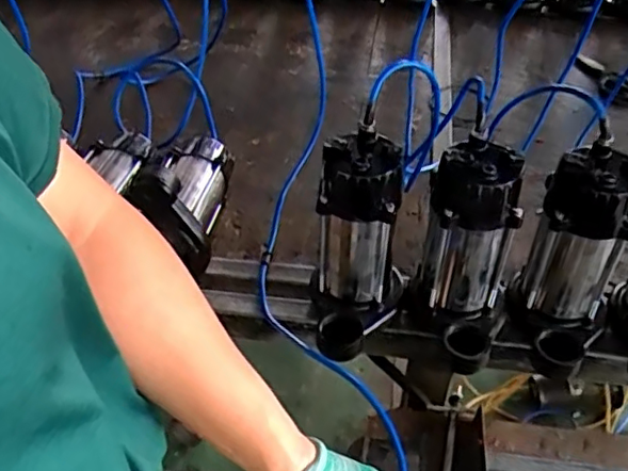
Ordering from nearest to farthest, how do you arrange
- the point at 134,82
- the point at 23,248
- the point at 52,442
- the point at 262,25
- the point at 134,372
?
1. the point at 23,248
2. the point at 52,442
3. the point at 134,372
4. the point at 134,82
5. the point at 262,25

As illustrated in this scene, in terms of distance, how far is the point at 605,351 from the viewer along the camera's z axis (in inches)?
30.91

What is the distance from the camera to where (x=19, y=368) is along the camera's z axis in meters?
0.273

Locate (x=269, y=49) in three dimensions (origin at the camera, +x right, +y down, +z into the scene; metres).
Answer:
(-0.094, -0.391, 1.339)

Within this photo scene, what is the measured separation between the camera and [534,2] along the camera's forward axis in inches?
58.55

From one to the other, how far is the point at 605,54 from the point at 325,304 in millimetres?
915

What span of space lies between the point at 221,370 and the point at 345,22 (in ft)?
3.633

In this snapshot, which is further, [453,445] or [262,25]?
[262,25]

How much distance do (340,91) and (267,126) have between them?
18.0cm

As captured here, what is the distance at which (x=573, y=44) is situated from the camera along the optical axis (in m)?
1.440

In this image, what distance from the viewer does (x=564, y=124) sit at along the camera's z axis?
1192 mm

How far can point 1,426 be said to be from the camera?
26.7cm

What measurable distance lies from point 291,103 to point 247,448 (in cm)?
82.6

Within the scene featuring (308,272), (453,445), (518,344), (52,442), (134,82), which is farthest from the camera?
(134,82)

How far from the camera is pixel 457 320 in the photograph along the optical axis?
76.7cm

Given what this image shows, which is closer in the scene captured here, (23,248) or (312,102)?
(23,248)

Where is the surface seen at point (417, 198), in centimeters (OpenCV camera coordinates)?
(15.8, -5.6, 97.7)

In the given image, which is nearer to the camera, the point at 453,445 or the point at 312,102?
the point at 453,445

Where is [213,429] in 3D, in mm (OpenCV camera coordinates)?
(-75, 146, 477)

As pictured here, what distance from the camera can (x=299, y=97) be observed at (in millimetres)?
1200

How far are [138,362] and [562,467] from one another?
0.481 meters

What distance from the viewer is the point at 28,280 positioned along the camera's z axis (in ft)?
0.904

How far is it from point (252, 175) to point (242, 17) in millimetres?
558
